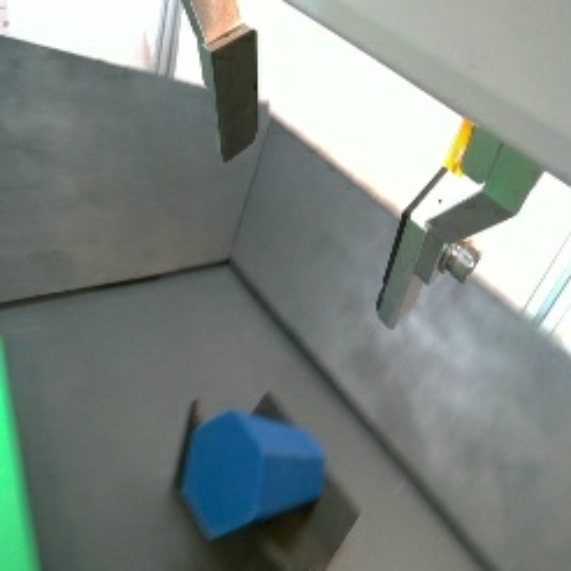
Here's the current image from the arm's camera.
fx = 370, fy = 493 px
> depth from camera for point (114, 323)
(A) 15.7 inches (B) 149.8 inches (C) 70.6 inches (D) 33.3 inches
A
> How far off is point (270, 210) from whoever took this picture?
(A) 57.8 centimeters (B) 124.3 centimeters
A
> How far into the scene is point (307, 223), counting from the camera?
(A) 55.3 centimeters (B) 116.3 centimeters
A
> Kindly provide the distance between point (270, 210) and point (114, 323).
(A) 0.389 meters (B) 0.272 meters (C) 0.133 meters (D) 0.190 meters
B
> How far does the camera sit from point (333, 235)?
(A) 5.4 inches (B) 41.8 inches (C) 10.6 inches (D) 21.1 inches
D
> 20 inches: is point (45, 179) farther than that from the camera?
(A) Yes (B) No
B
